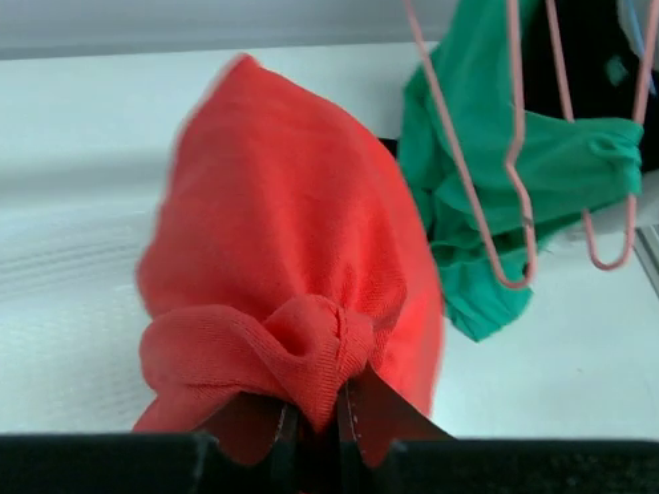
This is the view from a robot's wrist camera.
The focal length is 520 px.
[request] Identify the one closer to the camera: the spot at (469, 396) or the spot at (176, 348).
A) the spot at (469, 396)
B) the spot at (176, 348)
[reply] B) the spot at (176, 348)
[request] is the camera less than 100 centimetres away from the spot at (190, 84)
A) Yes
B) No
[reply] A) Yes
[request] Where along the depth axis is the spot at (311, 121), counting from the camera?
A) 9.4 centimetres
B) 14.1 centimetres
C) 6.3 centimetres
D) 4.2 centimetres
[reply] B) 14.1 centimetres
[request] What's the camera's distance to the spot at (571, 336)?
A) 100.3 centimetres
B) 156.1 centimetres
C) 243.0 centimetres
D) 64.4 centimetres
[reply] D) 64.4 centimetres
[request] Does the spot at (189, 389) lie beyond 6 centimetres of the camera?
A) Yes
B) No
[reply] A) Yes
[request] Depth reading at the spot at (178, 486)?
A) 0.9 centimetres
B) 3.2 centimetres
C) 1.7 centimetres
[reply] B) 3.2 centimetres
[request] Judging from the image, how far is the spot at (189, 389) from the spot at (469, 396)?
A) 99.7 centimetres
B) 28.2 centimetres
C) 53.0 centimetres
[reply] C) 53.0 centimetres
